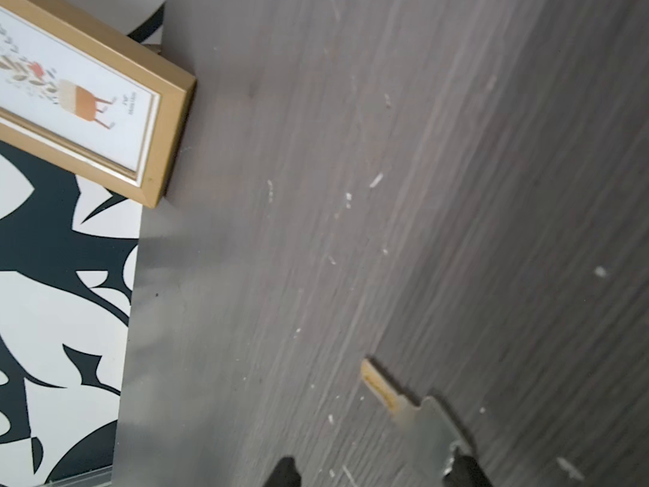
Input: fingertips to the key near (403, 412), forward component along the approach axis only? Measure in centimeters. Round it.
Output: 4 centimeters.
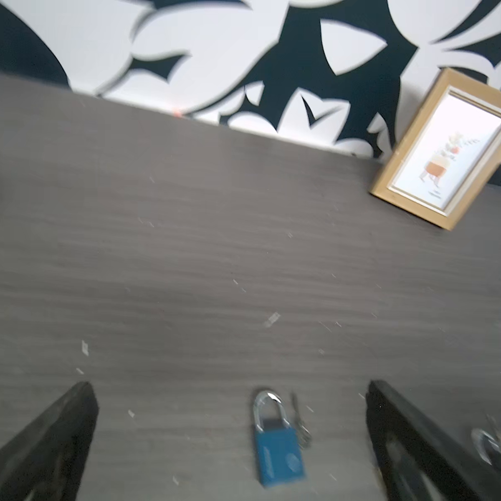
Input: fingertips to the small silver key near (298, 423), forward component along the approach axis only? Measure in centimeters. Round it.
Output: 10 centimeters.
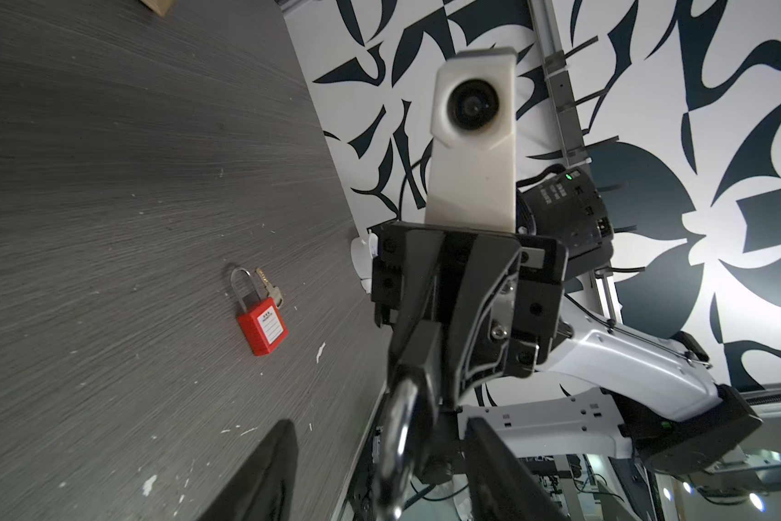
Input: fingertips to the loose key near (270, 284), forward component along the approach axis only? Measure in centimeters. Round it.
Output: 26 centimeters.
